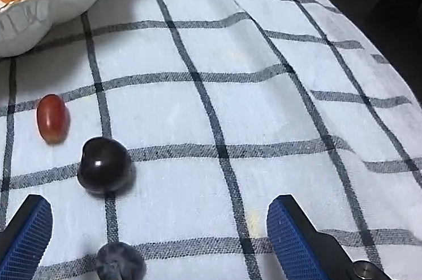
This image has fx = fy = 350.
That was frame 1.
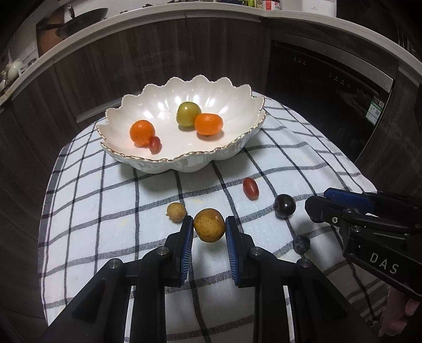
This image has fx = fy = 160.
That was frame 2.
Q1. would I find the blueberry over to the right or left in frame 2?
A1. right

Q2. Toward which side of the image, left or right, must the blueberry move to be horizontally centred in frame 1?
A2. right

